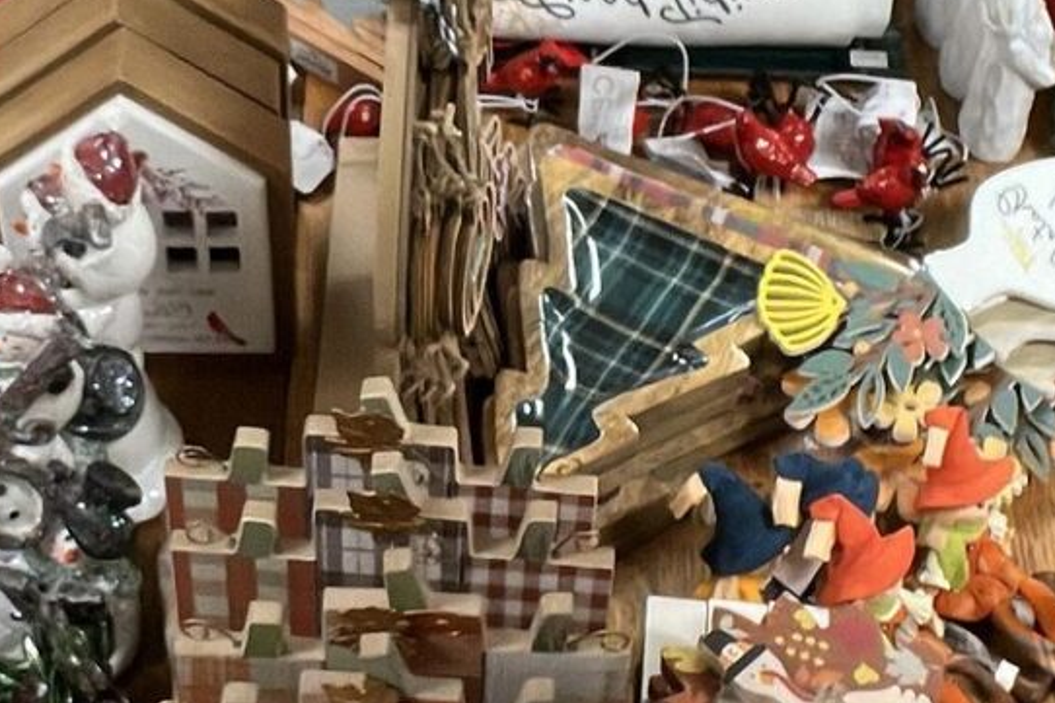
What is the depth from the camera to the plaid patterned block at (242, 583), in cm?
110.4
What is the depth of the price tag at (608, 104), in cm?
150.0
